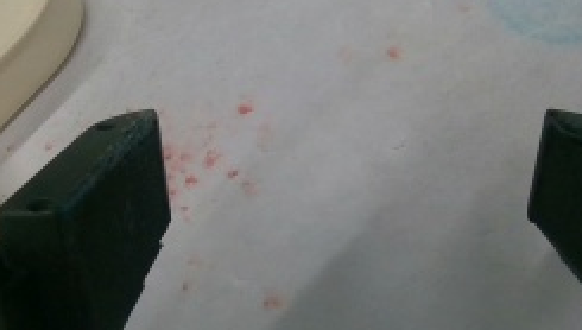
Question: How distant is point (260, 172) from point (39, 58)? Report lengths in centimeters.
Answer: The actual distance between point (39, 58) and point (260, 172) is close to 9.6 centimeters.

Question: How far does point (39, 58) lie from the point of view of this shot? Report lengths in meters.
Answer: Point (39, 58) has a depth from the camera of 0.183 meters.

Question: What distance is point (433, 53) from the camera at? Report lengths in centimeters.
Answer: From where the picture was taken, point (433, 53) is about 14.0 centimeters away.

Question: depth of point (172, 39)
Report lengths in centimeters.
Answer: The distance from the camera to point (172, 39) is 18.0 centimeters.

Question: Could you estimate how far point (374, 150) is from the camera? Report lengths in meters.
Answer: Point (374, 150) is at a depth of 0.133 meters.

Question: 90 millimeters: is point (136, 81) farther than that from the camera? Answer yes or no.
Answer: yes

